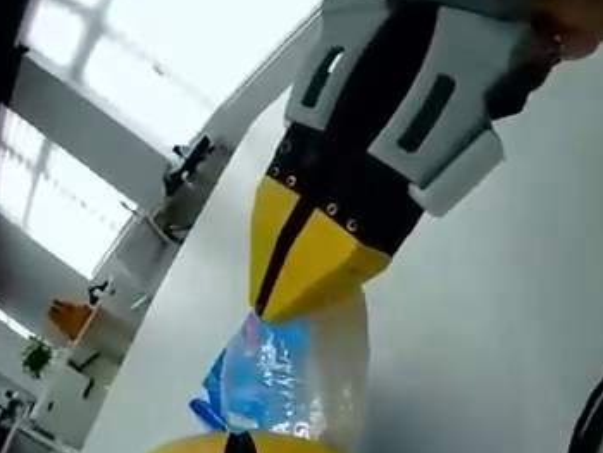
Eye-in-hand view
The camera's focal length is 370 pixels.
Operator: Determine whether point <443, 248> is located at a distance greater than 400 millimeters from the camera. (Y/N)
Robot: N
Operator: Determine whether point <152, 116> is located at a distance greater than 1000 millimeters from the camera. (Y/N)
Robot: Y
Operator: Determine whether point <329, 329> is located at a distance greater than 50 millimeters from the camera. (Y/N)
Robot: Y
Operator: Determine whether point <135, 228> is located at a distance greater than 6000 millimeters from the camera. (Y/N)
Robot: N
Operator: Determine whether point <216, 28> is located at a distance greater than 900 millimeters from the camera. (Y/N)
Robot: Y
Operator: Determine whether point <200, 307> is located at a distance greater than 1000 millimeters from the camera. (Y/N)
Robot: N
